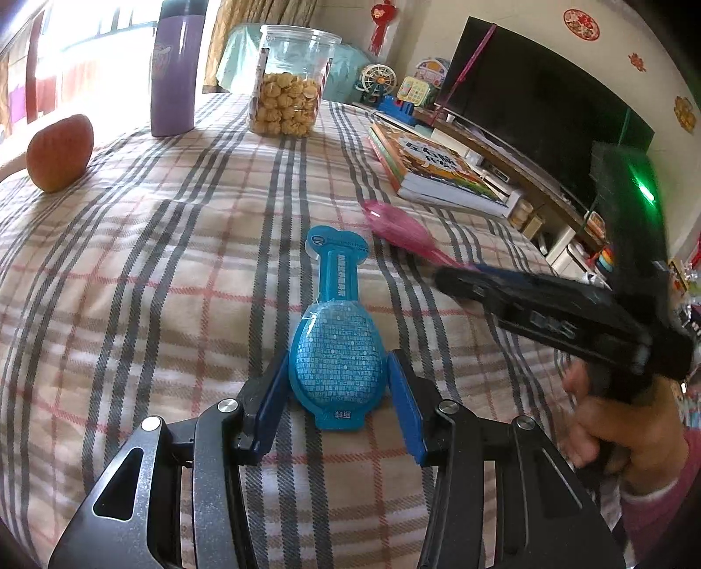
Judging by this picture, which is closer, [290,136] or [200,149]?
[200,149]

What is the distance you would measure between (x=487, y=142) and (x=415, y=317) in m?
1.52

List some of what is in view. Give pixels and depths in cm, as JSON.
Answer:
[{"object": "desk", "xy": [184, 263], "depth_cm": 13.4}]

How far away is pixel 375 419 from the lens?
0.12m

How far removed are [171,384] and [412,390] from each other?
10.0cm

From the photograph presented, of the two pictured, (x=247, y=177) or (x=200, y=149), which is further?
(x=200, y=149)

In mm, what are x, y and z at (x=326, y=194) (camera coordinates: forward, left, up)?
(225, 9, 81)

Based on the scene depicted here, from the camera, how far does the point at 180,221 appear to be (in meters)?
0.15

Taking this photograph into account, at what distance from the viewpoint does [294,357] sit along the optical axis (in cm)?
11.2

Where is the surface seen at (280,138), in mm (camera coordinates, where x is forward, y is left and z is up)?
(297, 71, 188)

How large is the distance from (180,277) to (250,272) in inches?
1.58

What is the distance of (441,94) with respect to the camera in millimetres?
1222

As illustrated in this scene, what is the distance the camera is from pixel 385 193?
0.26 metres

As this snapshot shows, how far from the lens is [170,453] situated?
5.7 centimetres

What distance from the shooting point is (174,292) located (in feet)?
0.40

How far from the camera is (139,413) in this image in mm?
85

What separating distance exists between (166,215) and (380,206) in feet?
0.50

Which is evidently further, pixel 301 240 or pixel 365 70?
pixel 365 70
